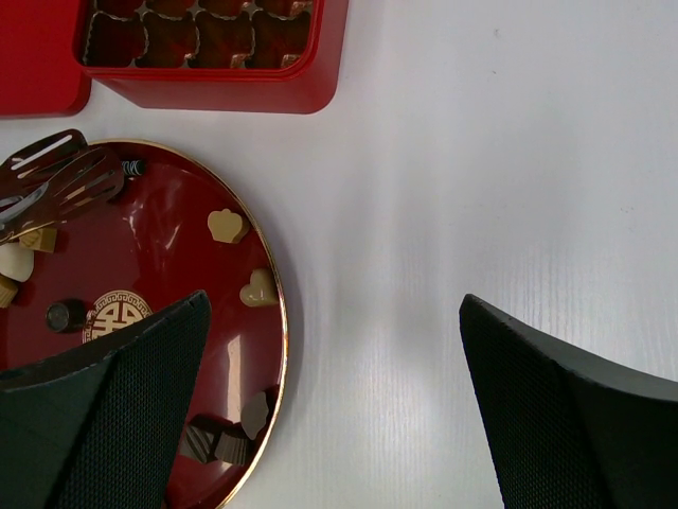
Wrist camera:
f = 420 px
If the gripper's shell got scuffed by the lid, which side, left or right in the camera's view, would the scuff least likely be on?
Answer:
right
Should the gripper head left in the camera's view if it wants to get sideways closer to the lid?
Answer:
yes
If you convert top-origin pixel y to y-up coordinates using y' = height - y, which has the larger y', the lid or the gold emblem?
Answer:
the lid
If this image were rotated 180 degrees, which side of the gripper would the gold emblem be on, right or left?
Answer:
right
Does the gold emblem appear somewhere other than right of the photo's centre?
Answer:
yes
Reading the photo as a north-up map, which of the lid or the gold emblem would you reach first when walking in from its southern edge?
Answer:
the gold emblem
